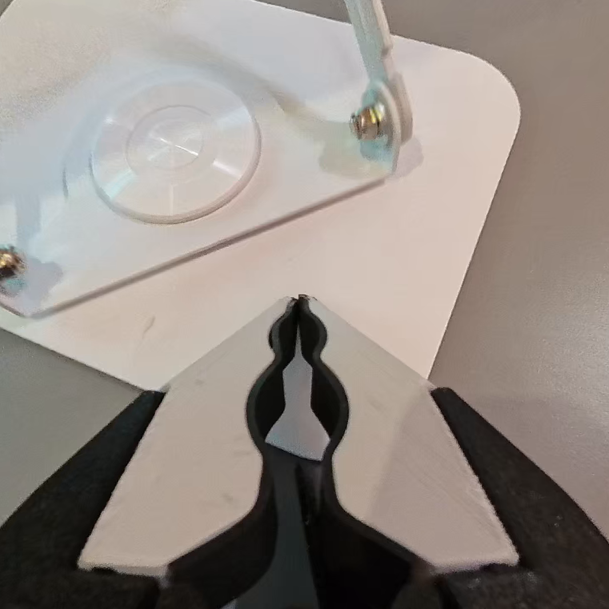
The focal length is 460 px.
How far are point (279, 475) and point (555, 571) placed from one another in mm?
92

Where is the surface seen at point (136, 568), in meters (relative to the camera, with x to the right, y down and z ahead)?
(-0.023, 0.037, 0.060)

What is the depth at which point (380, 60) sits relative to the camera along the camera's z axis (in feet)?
0.514

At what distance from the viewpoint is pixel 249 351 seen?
0.106 meters

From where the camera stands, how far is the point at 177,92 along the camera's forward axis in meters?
0.196

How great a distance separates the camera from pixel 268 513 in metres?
0.069

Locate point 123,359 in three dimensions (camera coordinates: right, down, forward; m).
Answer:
(-0.062, 0.020, 0.157)

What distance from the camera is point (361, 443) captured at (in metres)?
0.081

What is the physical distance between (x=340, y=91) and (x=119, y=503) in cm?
17.2

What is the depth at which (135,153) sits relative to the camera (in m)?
0.183

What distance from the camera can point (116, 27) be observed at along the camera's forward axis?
0.213 metres

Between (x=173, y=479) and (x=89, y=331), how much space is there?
105mm

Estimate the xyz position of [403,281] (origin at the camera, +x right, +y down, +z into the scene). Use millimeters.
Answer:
(34, -7, 161)

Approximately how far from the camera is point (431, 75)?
0.629ft

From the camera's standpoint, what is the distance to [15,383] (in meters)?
0.157

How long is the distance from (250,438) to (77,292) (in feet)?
0.378
